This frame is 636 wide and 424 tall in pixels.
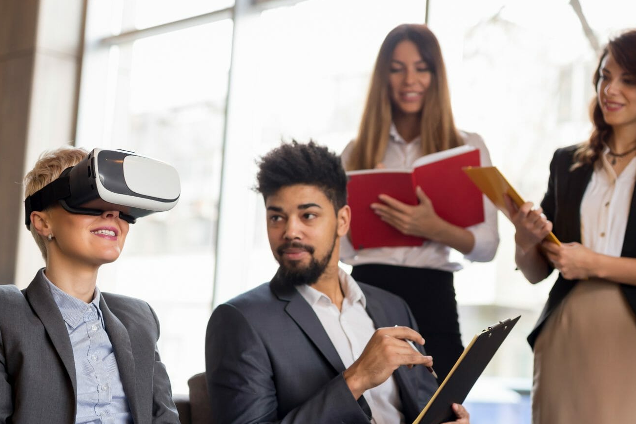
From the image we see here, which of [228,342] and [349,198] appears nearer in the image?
[228,342]

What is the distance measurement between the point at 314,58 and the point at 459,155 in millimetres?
2691

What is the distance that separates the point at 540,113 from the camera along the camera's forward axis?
4.20 metres

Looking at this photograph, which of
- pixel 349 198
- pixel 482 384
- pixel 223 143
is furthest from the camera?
pixel 223 143

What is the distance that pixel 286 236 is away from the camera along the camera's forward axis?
7.54ft

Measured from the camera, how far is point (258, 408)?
2.06 metres

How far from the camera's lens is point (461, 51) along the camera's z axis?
14.8ft

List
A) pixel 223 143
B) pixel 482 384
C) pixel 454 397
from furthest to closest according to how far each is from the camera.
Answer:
pixel 223 143, pixel 482 384, pixel 454 397

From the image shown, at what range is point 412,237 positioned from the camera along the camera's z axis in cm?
286

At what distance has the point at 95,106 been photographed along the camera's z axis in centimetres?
621

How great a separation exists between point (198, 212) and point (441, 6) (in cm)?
191

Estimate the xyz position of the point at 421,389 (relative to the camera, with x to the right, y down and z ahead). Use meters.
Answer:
(0.26, 0.45, 2.34)

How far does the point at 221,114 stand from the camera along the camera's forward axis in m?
5.53

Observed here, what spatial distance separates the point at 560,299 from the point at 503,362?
1.64 metres

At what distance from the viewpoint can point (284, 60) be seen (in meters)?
5.34

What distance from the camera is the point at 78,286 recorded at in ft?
6.65

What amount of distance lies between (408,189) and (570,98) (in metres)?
1.67

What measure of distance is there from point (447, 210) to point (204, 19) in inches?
129

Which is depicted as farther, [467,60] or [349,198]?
[467,60]

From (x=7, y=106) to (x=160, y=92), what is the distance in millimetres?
1086

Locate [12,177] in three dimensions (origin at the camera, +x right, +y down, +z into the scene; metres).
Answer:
(-1.94, -0.21, 6.11)

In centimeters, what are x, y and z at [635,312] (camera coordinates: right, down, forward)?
(83, 26, 241)
